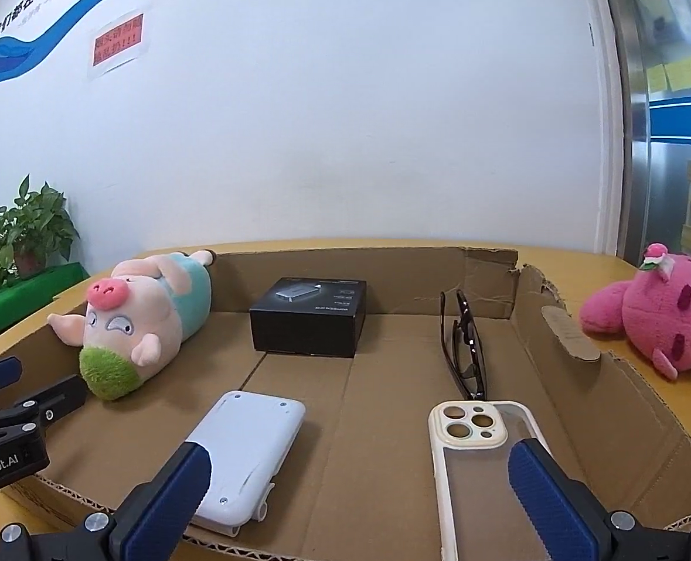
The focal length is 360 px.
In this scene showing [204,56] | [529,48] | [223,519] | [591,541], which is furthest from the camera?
[204,56]

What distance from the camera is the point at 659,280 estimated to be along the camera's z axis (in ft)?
0.844

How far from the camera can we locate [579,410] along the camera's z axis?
0.631ft

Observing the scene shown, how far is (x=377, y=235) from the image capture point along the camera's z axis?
867mm

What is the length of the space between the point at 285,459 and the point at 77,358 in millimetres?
231

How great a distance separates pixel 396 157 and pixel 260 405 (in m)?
0.708

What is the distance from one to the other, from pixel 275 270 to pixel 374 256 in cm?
11.4

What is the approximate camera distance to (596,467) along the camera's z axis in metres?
0.155

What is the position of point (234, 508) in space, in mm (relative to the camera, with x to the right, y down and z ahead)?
(-54, 106, 142)

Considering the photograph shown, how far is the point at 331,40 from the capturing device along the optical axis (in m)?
0.734

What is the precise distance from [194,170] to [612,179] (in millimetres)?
1065

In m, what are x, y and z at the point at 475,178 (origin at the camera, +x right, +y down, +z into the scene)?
(0.294, -0.244, 0.784)

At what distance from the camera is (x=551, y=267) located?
615 mm

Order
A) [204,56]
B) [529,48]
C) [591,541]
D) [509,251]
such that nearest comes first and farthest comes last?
[591,541]
[509,251]
[529,48]
[204,56]

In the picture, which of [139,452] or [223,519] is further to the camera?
[139,452]

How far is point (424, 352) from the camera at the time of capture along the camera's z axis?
32.0 centimetres

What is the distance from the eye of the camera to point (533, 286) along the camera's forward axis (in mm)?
320

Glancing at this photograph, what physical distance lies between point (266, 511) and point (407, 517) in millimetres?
75

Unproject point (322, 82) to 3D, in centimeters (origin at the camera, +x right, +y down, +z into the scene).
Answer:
(-5.7, -47.7, 77.3)

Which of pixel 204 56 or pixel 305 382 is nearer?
pixel 305 382

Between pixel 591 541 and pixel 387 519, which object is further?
pixel 387 519

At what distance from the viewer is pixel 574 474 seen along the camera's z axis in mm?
165

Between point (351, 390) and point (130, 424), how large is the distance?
0.180 meters
